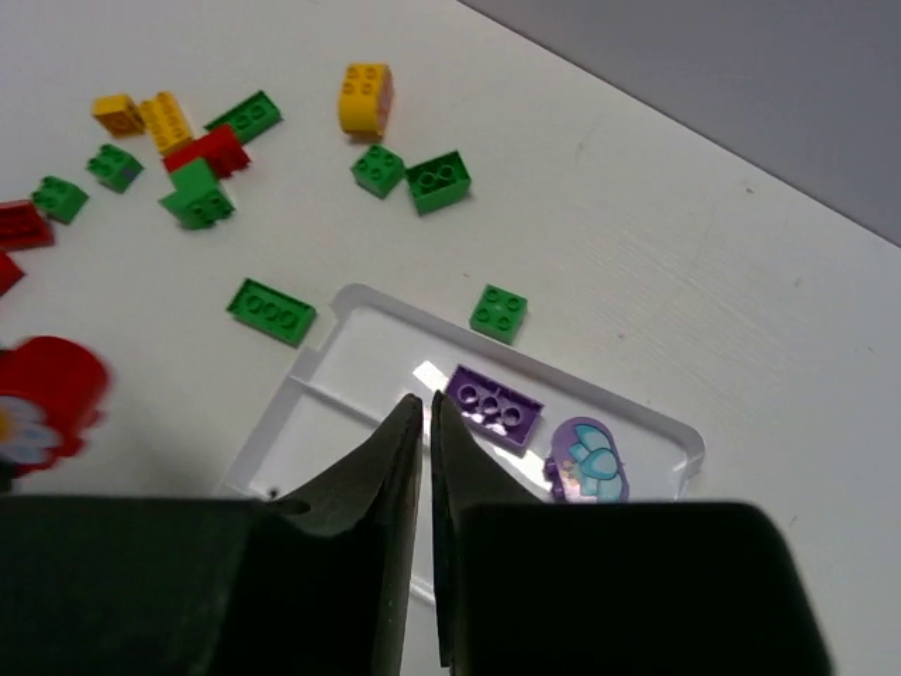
Measuring in pixels up from the bottom edge of the photo, is the round-topped purple brick at (584, 459) at a lesser height than the green brick at (499, 311)?
Yes

Shifting the gripper to the camera's right: is that moving closer to the round-topped purple brick at (584, 459)?
Yes

After mirroring the image top-to-bottom, on which side of the gripper, right or left, would the round-topped purple brick at (584, 459) sit?
Right

